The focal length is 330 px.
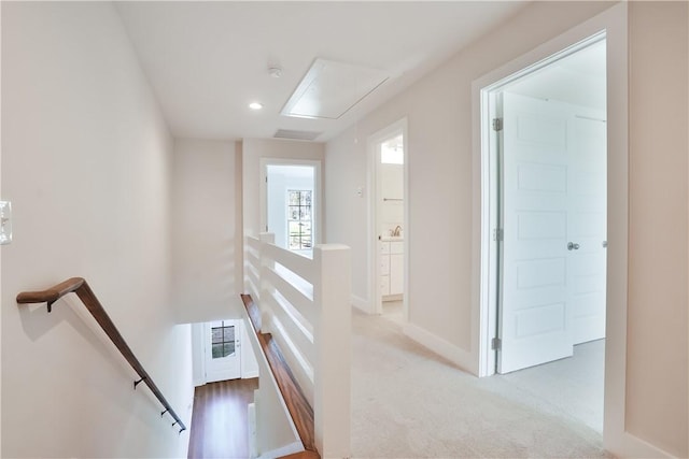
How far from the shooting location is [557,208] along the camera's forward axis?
2.53 meters

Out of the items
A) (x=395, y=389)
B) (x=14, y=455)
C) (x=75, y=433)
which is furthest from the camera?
(x=395, y=389)

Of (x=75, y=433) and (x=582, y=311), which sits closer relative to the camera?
(x=75, y=433)

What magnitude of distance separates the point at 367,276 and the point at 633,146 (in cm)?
279

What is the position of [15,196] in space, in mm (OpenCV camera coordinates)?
(-914, -93, 905)

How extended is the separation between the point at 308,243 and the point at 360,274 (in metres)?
4.53

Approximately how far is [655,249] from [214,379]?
726cm

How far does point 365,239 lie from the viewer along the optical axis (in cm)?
390

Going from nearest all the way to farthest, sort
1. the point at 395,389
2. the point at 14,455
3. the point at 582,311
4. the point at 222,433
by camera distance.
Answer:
the point at 14,455 < the point at 395,389 < the point at 582,311 < the point at 222,433

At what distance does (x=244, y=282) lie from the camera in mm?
4797

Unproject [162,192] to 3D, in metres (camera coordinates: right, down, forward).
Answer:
(-2.03, -0.41, 3.62)

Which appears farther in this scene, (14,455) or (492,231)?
(492,231)

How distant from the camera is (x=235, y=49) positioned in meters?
2.28

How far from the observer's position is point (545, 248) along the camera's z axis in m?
2.46

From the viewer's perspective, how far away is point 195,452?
471 centimetres

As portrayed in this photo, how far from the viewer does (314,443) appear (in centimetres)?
149

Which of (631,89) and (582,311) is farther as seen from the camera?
(582,311)

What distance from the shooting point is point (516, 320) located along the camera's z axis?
90.8 inches

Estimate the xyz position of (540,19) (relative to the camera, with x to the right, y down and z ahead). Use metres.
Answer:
(1.08, -1.15, 1.78)

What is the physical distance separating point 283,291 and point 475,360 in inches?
54.9

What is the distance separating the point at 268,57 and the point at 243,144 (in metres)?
2.60

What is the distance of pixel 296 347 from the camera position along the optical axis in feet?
6.87

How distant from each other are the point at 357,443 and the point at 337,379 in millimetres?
468
